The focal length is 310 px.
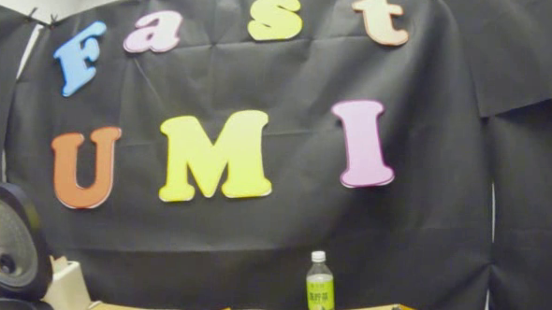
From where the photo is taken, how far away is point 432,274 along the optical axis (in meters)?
0.81

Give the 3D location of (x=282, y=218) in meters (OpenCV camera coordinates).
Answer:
(0.017, 0.209, 0.862)

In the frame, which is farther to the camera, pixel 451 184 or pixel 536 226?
pixel 451 184

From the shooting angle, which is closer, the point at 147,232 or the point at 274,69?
the point at 147,232

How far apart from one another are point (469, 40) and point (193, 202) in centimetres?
120.0

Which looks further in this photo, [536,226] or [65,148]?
[65,148]

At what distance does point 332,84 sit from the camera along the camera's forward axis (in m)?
0.95

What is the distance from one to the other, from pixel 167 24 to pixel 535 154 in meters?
1.35

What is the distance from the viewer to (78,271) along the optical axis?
2.221 feet

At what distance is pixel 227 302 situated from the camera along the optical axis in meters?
0.81

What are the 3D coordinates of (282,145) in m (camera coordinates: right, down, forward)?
(0.018, -0.035, 0.922)

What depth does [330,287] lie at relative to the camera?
60.8 centimetres

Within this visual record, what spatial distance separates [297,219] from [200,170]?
34.2 centimetres

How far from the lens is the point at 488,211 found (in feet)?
2.67

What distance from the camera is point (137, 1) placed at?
1046 millimetres

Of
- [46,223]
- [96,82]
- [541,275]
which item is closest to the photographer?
[541,275]

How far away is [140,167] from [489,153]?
1166 millimetres

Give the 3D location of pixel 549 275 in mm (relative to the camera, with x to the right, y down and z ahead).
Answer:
(778, 356, 518)

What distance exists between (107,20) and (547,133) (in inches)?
65.23

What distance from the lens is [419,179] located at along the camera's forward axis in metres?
0.88

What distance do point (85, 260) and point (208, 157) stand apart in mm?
588

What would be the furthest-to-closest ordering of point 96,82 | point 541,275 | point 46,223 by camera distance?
point 96,82
point 46,223
point 541,275

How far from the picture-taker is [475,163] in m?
0.85
